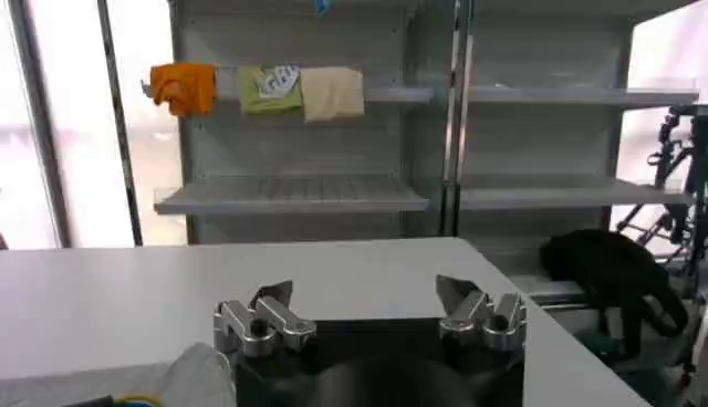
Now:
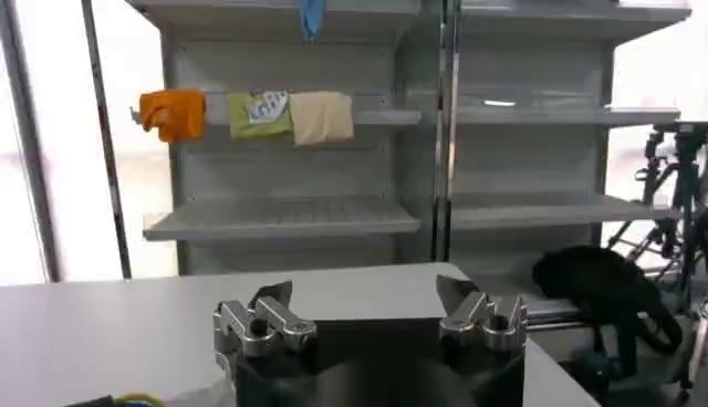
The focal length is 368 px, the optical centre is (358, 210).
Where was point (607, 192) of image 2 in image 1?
[619, 176]
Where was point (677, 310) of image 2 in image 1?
[684, 294]
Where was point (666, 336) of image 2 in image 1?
[671, 320]
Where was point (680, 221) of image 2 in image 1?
[692, 207]
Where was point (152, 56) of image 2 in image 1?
[161, 29]
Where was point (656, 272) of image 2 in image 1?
[663, 258]
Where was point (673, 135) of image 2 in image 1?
[689, 118]
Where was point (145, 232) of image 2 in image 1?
[156, 206]
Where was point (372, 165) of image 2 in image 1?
[381, 143]
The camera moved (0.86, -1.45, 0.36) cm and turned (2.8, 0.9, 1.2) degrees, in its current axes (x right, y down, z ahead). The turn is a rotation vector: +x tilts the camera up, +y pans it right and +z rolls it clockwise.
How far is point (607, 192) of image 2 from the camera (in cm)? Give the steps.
Match in image 1: (619, 176)
Lens distortion: small
With the camera's turn undone = (619, 176) rotated by (-2.8, -0.9, -1.2) degrees = (609, 189)
Parallax in y = 189 − 192 = -3 px, too small to triangulate
Estimated depth ≈ 173.1 cm
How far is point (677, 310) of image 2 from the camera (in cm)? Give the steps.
Match in image 1: (684, 294)
Lens distortion: small
With the camera's turn undone = (684, 294) rotated by (-2.8, -0.9, -1.2) degrees = (679, 305)
Parallax in y = 305 − 310 = -5 px, too small to triangulate
Estimated depth ≈ 137.6 cm
